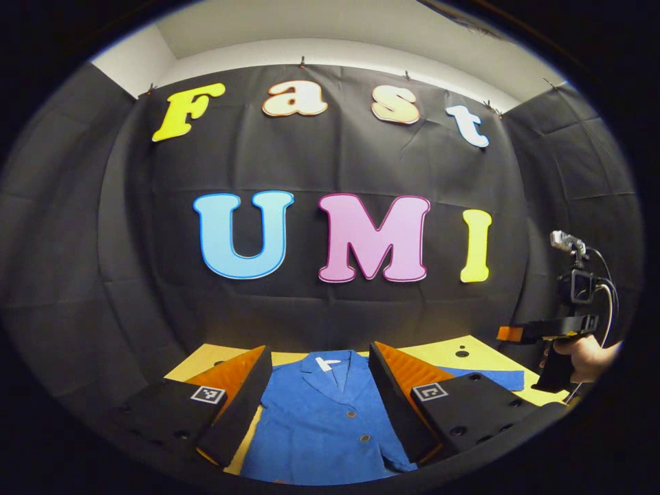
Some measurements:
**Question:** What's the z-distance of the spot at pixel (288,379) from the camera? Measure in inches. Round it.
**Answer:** Approx. 20 inches

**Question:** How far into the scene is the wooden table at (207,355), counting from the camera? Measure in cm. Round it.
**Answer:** Approx. 63 centimeters

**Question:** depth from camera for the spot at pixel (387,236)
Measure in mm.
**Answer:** Approx. 682 millimeters

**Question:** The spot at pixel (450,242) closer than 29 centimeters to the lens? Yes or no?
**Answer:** No

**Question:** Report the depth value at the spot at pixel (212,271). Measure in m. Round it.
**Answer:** Approx. 0.67 meters

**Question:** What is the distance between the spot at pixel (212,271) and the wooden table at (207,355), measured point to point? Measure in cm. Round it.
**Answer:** Approx. 37 centimeters

